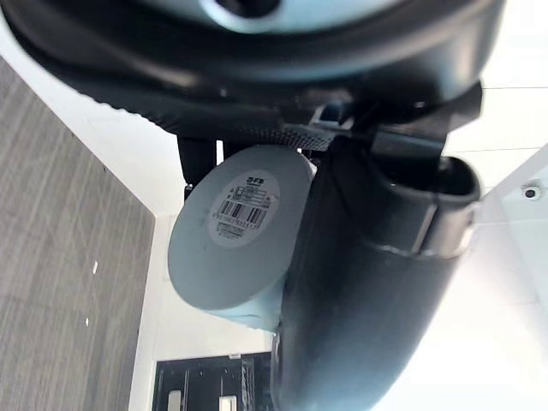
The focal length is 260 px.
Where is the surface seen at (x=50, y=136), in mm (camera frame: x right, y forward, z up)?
(-942, 1044, 316)

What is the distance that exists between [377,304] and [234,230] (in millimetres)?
61

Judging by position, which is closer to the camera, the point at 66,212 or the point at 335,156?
the point at 335,156

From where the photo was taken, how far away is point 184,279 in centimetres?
10.6

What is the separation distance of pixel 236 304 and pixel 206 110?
60 millimetres

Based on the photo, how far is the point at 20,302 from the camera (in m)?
0.870

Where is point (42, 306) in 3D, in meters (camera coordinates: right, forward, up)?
(-0.886, 0.948, -0.333)

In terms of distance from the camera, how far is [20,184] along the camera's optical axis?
90.6 cm

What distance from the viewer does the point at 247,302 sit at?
0.086 meters

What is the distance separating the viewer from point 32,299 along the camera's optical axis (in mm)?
909

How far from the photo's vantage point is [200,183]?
0.125 m

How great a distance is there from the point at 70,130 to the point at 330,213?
59.21 inches

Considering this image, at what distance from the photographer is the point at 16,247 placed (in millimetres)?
872

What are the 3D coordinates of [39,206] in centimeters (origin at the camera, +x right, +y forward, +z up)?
(-91.8, 97.5, 3.1)

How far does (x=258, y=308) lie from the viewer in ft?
0.287

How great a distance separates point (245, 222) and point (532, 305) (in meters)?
2.097

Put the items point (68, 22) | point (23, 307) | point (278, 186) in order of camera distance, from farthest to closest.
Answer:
point (23, 307)
point (278, 186)
point (68, 22)

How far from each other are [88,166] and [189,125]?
1.502 m

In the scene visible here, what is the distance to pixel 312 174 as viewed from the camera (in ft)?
0.326

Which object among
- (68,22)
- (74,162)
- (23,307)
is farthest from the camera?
(74,162)

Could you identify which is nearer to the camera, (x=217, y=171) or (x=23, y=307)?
(x=217, y=171)

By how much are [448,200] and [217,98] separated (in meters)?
0.051
